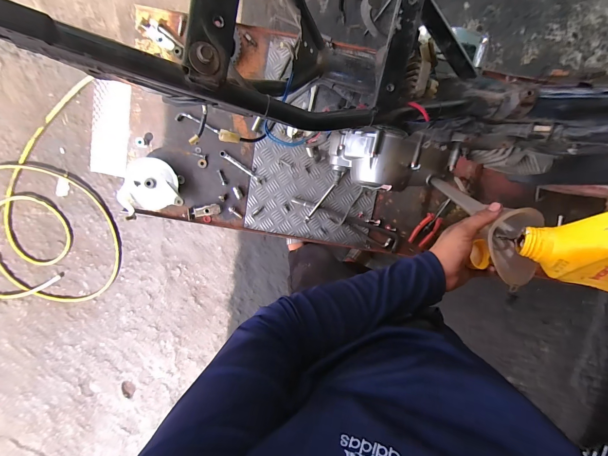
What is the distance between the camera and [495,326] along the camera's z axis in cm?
139.9

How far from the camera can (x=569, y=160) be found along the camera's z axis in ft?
1.85

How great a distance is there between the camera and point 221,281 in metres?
1.36

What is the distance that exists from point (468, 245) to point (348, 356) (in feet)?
0.69

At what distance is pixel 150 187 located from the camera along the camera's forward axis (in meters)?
0.79

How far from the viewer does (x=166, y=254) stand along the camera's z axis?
132.2 centimetres

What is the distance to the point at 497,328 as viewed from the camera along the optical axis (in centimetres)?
140.2

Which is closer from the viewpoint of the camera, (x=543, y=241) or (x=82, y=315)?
(x=543, y=241)

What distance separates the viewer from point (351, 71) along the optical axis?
1.397ft

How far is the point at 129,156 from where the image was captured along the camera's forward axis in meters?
0.85

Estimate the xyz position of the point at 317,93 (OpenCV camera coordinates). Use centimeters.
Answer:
(2.3, -23.5, 47.9)

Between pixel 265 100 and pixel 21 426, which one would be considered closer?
pixel 265 100

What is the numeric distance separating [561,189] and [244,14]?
1366mm

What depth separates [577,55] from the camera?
1205 mm

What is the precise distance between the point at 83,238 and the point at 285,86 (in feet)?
4.68

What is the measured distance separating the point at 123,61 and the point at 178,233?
3.865 ft

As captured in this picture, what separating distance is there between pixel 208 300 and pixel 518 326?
1.59 metres

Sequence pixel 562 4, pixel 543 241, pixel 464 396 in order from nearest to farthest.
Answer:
pixel 464 396, pixel 543 241, pixel 562 4

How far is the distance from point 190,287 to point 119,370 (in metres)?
0.59

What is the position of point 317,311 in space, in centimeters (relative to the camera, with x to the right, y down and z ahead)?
(1.7, 10.4, 34.0)

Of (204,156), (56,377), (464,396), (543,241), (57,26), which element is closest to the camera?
(57,26)

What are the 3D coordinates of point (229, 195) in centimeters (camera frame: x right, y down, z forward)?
(-23.5, -10.2, 86.3)

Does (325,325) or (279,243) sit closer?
(325,325)
